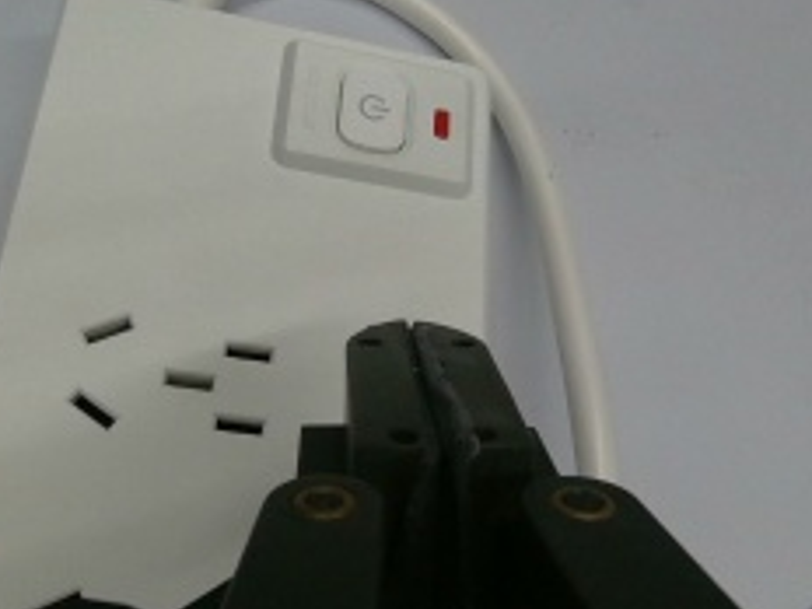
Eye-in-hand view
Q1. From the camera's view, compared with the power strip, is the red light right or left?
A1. right

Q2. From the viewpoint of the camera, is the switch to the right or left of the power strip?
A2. right

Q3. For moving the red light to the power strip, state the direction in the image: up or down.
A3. down

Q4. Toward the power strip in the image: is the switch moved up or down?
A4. down

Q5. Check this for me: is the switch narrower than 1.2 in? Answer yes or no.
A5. yes

